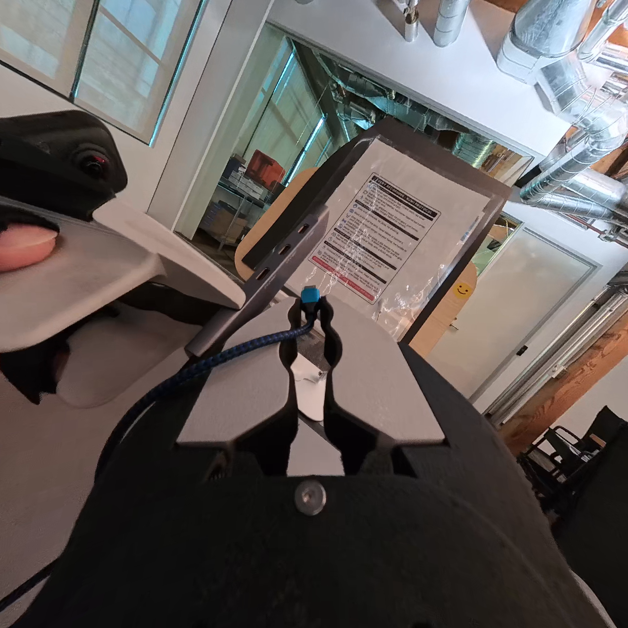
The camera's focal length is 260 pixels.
### dist pixel (175,356) to pixel (262,126)?
1. 468 centimeters 2. 227 centimeters 3. 110 centimeters
1

### Tell me how far into the scene pixel (249,238) sits, measured from the camera.
1. 29 centimeters 2. 44 centimeters
2

### From pixel (385,516), how far is pixel (25,390)?
1. 14 centimeters 2. 8 centimeters 3. 23 centimeters
1

### What depth does the camera see pixel (385,516) at?
1. 5 centimeters 2. 7 centimeters
1

